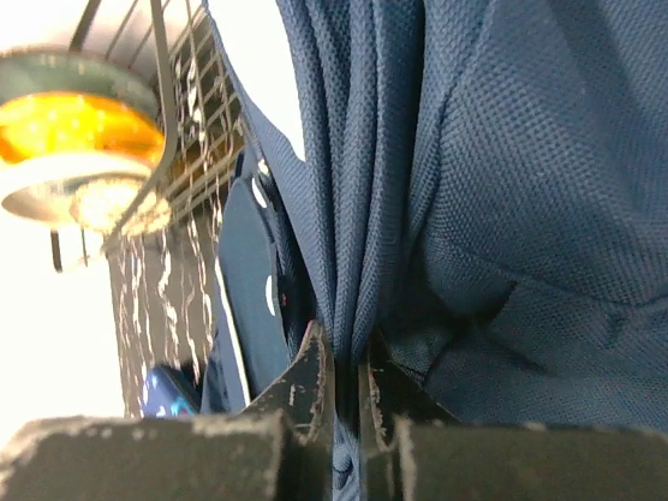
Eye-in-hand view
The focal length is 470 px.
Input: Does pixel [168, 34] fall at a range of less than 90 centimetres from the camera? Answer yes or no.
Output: yes
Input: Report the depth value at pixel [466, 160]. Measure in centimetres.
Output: about 9.8 centimetres
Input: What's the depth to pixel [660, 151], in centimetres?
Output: about 10.4 centimetres
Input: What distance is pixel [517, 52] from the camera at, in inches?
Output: about 3.6 inches
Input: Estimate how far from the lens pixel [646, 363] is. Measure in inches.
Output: about 4.8 inches
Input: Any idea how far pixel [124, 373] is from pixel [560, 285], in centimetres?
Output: about 82.4 centimetres
